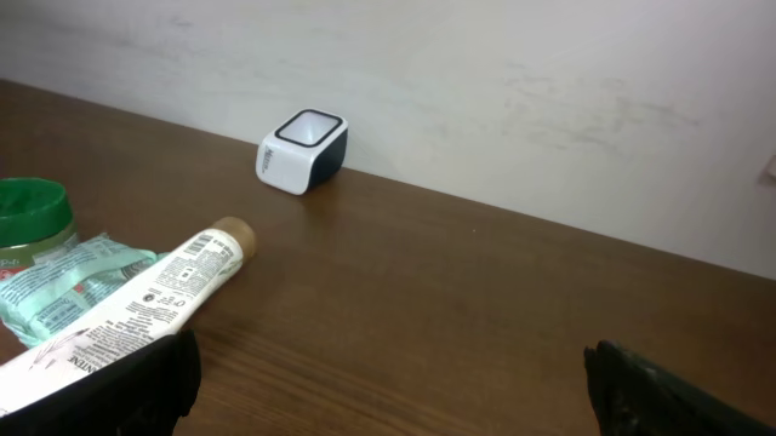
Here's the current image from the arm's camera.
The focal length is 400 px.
Prompt: If you kept only the pixel columns with index below width / 2, would the green packet near column 50, row 294 still be visible?
Response: Yes

Prompt: If rows were numbered upward starting from the bottom edge, which of the green-lidded jar or the white tube would be in a lower-numbered row?
Response: The white tube

Prompt: If your eyes travel up the frame, which of the white tube or the green-lidded jar is the final one they meet?
Response: The green-lidded jar

